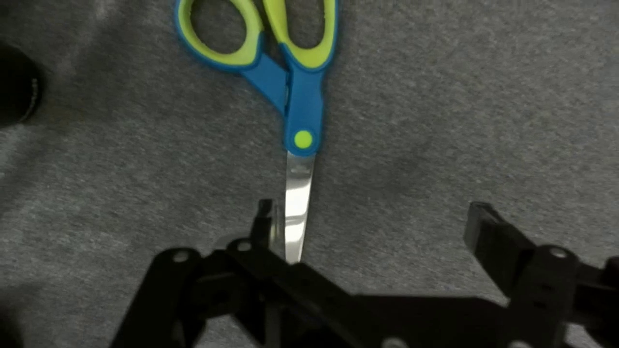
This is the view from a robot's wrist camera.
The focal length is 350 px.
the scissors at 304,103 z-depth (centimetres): 19.0
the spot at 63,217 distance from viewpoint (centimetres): 20.1
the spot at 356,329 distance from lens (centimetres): 7.2
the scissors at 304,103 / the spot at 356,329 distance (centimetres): 13.7
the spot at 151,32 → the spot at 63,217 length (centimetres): 11.5
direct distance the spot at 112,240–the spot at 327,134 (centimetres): 13.9
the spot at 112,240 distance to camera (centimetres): 20.6
